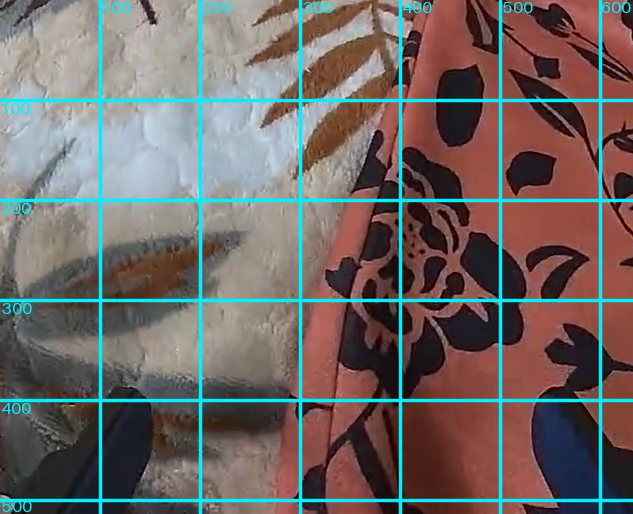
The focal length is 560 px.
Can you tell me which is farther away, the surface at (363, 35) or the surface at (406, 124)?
the surface at (363, 35)
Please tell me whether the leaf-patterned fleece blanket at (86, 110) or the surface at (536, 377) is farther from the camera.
the leaf-patterned fleece blanket at (86, 110)
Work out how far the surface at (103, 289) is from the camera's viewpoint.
14.6 centimetres
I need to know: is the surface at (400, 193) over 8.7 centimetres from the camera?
yep
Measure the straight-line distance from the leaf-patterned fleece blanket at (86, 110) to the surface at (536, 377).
15.9 centimetres
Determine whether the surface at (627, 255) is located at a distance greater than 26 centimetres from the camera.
nope
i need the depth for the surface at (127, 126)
16.6 centimetres
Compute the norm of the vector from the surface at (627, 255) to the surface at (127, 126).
16.2 centimetres
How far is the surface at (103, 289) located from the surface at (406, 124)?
9.9 centimetres
